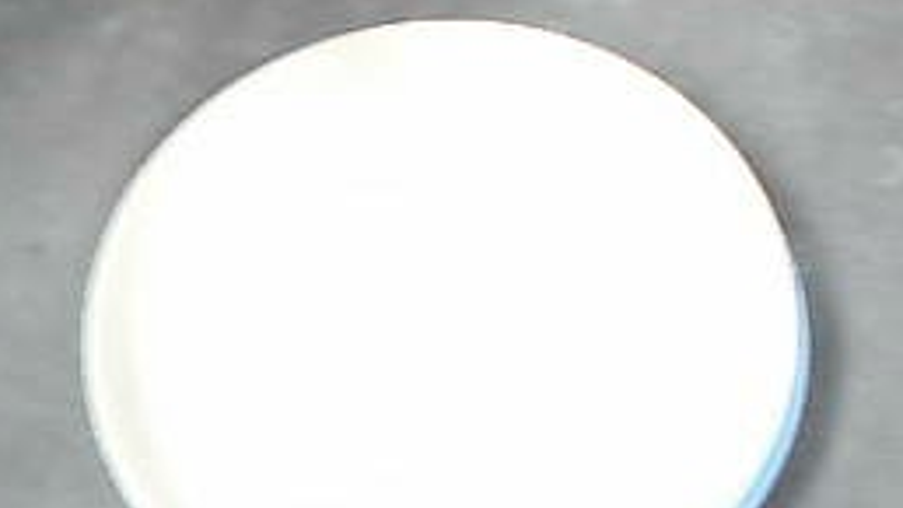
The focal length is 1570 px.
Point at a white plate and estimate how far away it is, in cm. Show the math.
Location: (449, 345)
Endpoints: (85, 345), (806, 345)
Size in pixels = 806 - 85 = 721 px
Actual size: about 21.2 cm
Distance = focal length * actual size / size in pixels = 1570 * 21.2 / 721 = 46.2 cm
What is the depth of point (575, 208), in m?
0.492
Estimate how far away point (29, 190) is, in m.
0.541
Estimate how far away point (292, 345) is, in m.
0.483
